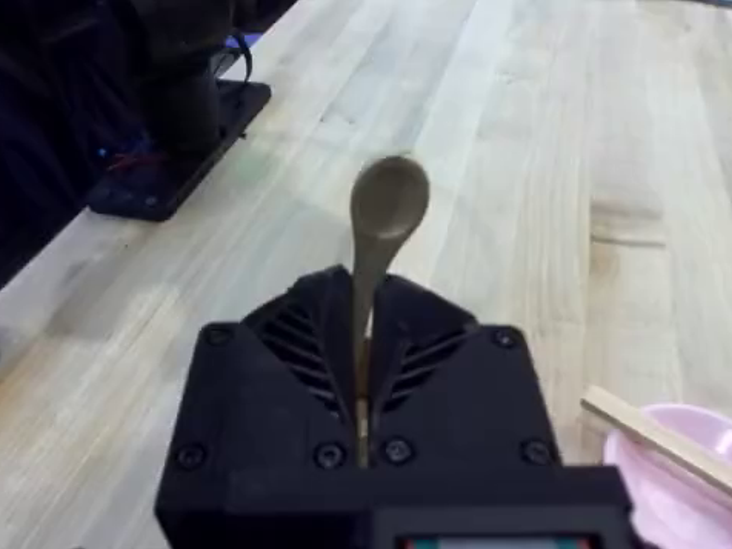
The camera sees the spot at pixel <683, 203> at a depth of 396 millimetres.
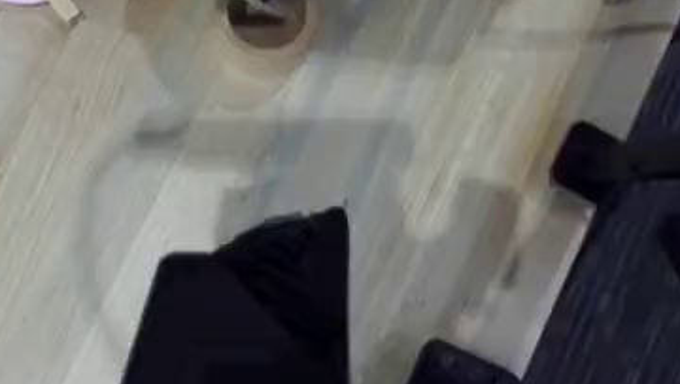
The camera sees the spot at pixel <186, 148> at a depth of 431 millimetres.
